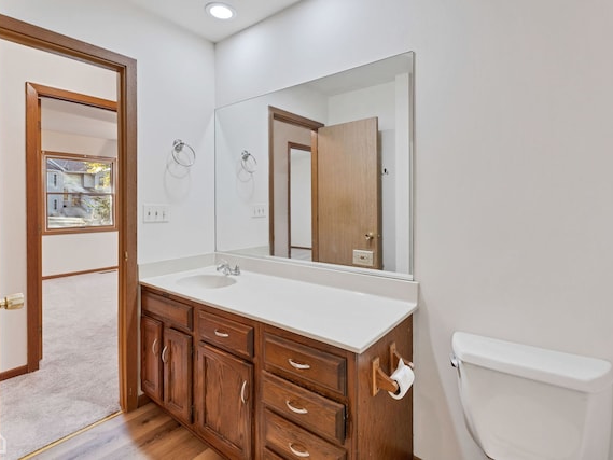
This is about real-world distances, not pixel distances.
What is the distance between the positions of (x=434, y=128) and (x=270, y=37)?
51.1 inches

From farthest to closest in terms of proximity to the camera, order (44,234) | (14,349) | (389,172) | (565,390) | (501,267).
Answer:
(44,234) > (14,349) > (389,172) > (501,267) > (565,390)

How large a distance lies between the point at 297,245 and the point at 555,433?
147cm

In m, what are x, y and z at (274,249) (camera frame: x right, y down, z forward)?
(-0.22, 0.13, 2.16)

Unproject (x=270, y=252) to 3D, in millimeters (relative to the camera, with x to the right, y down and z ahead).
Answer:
(-241, 156, 2171)

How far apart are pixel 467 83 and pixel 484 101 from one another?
11 centimetres

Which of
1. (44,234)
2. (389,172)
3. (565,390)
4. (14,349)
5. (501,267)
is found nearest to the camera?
(565,390)

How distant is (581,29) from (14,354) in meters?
3.77

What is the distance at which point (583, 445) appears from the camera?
99 centimetres

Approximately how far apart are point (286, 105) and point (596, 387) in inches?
77.9

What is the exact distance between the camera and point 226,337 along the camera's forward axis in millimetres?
1496

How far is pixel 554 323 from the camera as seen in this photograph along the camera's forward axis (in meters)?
1.17

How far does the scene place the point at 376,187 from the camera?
5.45ft

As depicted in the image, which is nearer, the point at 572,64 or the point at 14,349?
the point at 572,64

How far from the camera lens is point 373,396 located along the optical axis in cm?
117

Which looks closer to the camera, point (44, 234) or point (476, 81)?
point (476, 81)

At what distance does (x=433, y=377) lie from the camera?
145 cm

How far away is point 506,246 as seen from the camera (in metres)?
1.26

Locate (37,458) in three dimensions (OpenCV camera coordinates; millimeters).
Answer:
(-1349, 1147, 1625)

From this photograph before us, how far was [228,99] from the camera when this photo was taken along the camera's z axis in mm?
2328

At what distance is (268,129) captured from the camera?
7.07 ft

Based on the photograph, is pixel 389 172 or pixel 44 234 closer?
pixel 389 172

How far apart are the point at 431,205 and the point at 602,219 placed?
1.98 ft
